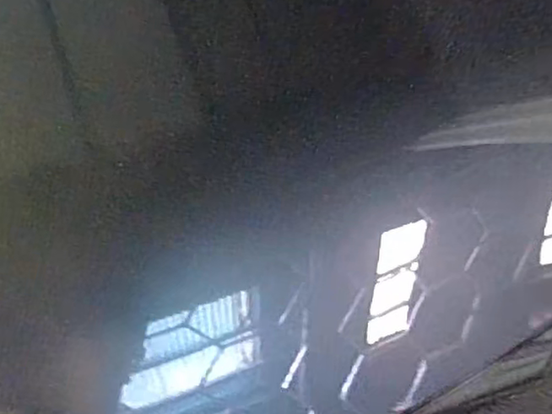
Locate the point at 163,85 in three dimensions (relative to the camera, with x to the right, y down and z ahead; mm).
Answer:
(-234, -250, 1201)

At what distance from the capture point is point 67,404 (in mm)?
1170

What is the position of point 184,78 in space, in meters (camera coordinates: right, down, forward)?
(-0.198, -0.273, 1.244)

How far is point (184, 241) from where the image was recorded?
1.31m

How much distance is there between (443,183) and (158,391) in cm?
79.8

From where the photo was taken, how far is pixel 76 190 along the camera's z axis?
111.4cm

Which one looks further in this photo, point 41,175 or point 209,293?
point 209,293

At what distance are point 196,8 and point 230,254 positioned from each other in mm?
553

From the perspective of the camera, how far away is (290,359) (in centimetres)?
149.7

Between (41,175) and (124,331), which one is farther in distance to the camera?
(124,331)

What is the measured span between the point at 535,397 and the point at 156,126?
1035 millimetres

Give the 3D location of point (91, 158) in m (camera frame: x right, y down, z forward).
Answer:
(-0.365, -0.097, 1.145)

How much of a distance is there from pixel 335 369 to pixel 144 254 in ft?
2.02

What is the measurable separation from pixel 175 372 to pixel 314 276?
422 mm

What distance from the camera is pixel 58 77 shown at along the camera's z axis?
1.04 m

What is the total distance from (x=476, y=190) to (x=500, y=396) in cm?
45.9

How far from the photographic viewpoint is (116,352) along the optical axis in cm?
122.8

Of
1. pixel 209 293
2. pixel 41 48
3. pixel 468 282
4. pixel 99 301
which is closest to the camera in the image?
pixel 41 48

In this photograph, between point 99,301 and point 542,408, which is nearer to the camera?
point 99,301

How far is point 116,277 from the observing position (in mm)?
1215

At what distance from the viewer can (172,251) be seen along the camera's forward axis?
130.3 centimetres

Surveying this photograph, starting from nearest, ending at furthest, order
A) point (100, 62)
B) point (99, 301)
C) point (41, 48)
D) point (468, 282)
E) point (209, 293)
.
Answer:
point (41, 48) → point (100, 62) → point (99, 301) → point (209, 293) → point (468, 282)

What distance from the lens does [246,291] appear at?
141.7 cm
